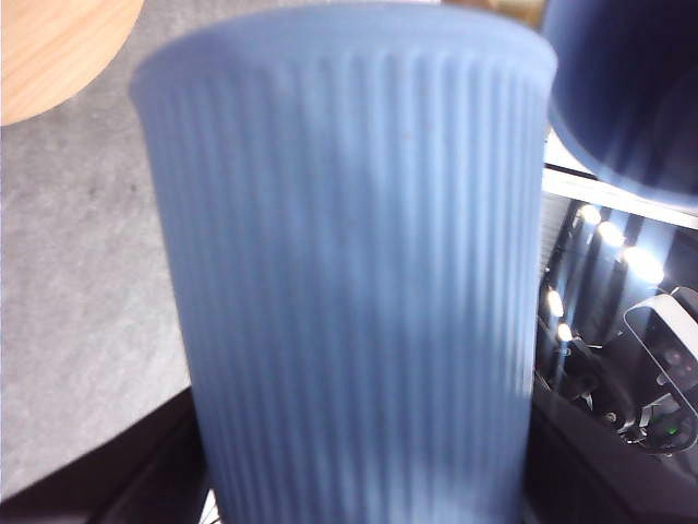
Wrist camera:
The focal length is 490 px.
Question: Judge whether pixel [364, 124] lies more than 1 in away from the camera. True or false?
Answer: True

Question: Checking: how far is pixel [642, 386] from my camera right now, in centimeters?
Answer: That's 31.1 cm.

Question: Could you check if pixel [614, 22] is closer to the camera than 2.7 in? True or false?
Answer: False

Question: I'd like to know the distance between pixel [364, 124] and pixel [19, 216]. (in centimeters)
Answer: Best guess: 17.3 cm.

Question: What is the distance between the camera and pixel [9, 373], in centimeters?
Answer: The camera is 19.4 cm from pixel [9, 373].

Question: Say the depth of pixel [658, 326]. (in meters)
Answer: The camera is 0.307 m from pixel [658, 326].

